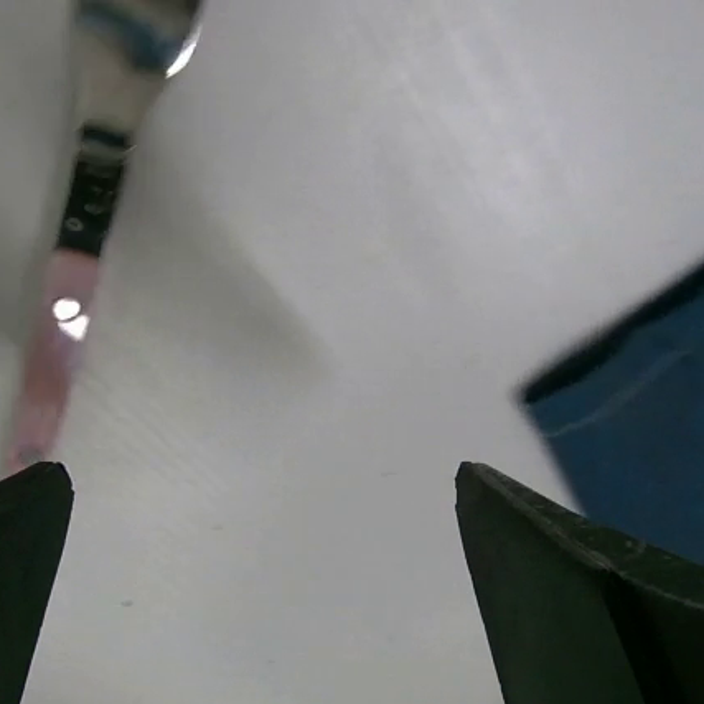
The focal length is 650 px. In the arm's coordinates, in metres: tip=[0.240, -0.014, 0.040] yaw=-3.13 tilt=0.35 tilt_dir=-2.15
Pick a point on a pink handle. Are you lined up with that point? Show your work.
Pink handle: at (71, 279)
Where the gripper would land: (238, 388)
Gap right in the picture: about -0.038 m
Gap up in the picture: about 0.038 m
Picture right, in the arm's axes = (cos(yaw), sin(yaw)) = (cos(-3.13), sin(-3.13)) = (-1.000, -0.012)
Picture up, in the arm's axes = (-sin(yaw), cos(yaw)) = (0.012, -1.000)
Move = gap right * picture right + gap up * picture up = -0.038 * (-1.000, -0.012) + 0.038 * (0.012, -1.000) = (0.038, -0.038) m
Goal = tip + move = (0.240, -0.014) + (0.038, -0.038) = (0.278, -0.052) m
Length of the move = sqrt(0.038^2 + (-0.038)^2) = 0.054 m
Lined up (within 0.02 m)? 0.054 >= 0.02, so no
